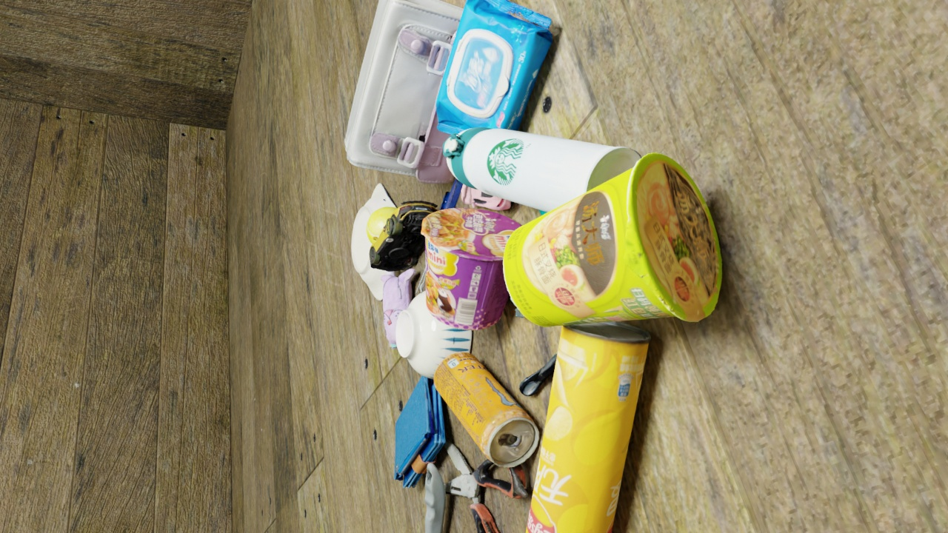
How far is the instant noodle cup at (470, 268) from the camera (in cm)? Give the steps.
Opposite edges: (470, 207), (470, 330)
Actual size parallel to the image plane ≈ 12.8 cm
Size in pixels = 330 - 207 = 123 px
Focal length ≈ 680 px
Depth = focal length · actual size / size in pixels = 680 · 12.8 / 123 = 70.8 cm
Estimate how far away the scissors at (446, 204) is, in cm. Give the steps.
Opposite edges: (458, 181), (414, 293)
Actual size parallel to the image plane ≈ 14.4 cm
Size in pixels = √((458 - 414)² + (293 - 181)²) = 120 px
Depth = focal length · actual size / size in pixels = 680 · 14.4 / 120 = 81.6 cm
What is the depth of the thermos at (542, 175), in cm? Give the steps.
Opposite edges: (445, 141), (628, 169)
Actual size parallel to the image plane ≈ 16.7 cm
Size in pixels = √((628 - 445)² + (169 - 141)²) = 185 px
Depth = focal length · actual size / size in pixels = 680 · 16.7 / 185 = 61.4 cm
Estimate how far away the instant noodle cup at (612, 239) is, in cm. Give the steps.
Opposite edges: (503, 255), (721, 255)
Actual size parallel to the image plane ≈ 15.2 cm
Size in pixels = 721 - 503 = 218 px
Depth = focal length · actual size / size in pixels = 680 · 15.2 / 218 = 47.4 cm
